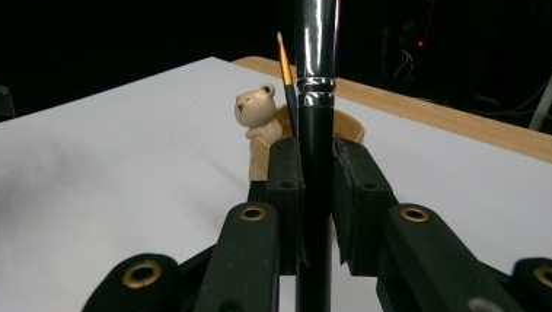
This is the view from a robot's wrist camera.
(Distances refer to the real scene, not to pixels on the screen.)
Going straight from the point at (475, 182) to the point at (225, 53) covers 125.6 centimetres.
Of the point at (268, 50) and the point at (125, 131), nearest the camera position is the point at (125, 131).
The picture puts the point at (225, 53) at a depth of 136.4 centimetres.
